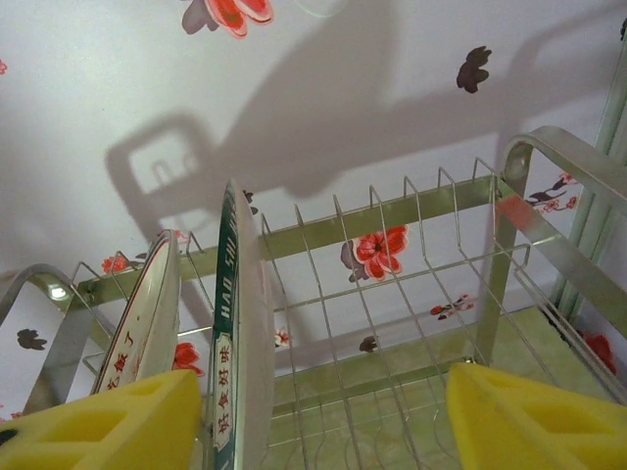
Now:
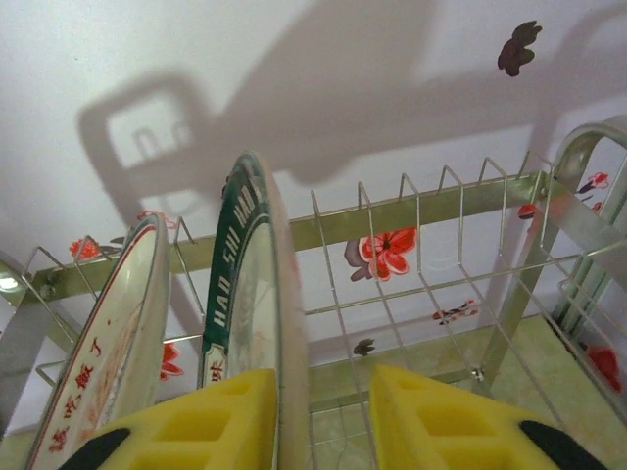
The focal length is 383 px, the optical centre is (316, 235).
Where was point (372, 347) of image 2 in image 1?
[376, 343]
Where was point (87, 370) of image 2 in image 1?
[123, 357]
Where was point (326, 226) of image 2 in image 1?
[309, 234]
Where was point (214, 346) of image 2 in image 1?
[222, 334]
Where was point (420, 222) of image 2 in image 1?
[390, 225]
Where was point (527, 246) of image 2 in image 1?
[493, 240]
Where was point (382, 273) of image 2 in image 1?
[377, 273]
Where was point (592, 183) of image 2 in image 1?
[563, 180]
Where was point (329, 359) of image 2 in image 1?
[338, 357]
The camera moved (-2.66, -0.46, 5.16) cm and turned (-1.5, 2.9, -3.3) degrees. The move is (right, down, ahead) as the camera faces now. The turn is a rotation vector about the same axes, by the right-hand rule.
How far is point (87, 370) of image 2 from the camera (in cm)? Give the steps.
Same point in image 1: (123, 357)
Lens distortion: small
Corrected for the turn = (123, 357) rotated by (1.5, -2.9, 3.3) degrees = (93, 337)
Disparity in y = 337 − 370 = -33 px
Pixels from centre = 337 − 235 = 102 px
Depth = (focal length × move down − pixels from centre × move ahead) ÷ disparity = (383 × (-0.46) − 102 × 5.16) ÷ (-33) = (-176.18 − 526.32) ÷ (-33) = -702.5 ÷ (-33) = 21.3 cm
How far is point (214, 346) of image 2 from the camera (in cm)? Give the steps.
Same point in image 1: (222, 334)
Lens distortion: small
Corrected for the turn = (222, 334) rotated by (1.5, -2.9, 3.3) degrees = (197, 319)
Disparity in y = 319 − 346 = -27 px
Pixels from centre = 319 − 235 = 84 px
Depth = (focal length × move down − pixels from centre × move ahead) ÷ disparity = (383 × (-0.46) − 84 × 5.16) ÷ (-27) = (-176.18 − 433.44) ÷ (-27) = -609.62 ÷ (-27) = 22.6 cm
